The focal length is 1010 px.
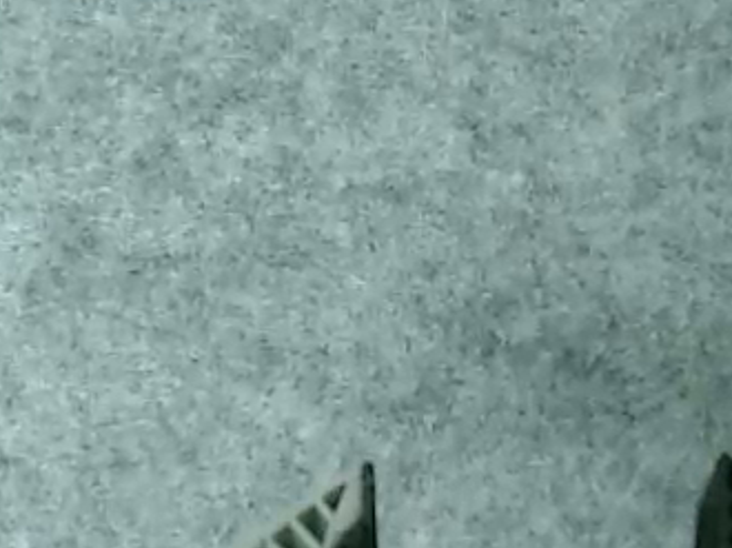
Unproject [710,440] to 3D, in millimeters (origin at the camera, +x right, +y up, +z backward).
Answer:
(64, -31, -182)

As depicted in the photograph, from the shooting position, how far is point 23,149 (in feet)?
0.62

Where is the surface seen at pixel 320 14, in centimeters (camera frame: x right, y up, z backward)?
(-0.8, 4.7, -19.0)

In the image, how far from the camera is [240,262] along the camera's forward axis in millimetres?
185

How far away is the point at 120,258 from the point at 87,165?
0.058 ft

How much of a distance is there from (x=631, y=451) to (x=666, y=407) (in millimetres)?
11

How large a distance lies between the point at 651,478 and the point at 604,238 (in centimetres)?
4.6

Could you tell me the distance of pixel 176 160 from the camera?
187 mm

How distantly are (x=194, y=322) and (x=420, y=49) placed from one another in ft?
0.21

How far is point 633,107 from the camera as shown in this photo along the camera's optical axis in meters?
0.19

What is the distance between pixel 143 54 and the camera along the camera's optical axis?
0.623 ft

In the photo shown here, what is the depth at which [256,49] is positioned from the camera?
0.19 metres

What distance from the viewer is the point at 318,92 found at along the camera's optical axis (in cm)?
18.9

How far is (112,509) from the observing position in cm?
18.3

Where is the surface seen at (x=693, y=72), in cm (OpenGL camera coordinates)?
(6.2, 3.8, -18.9)

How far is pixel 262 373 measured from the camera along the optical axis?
0.18m

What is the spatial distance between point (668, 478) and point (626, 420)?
0.01 m

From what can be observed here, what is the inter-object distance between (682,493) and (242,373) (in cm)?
8.4
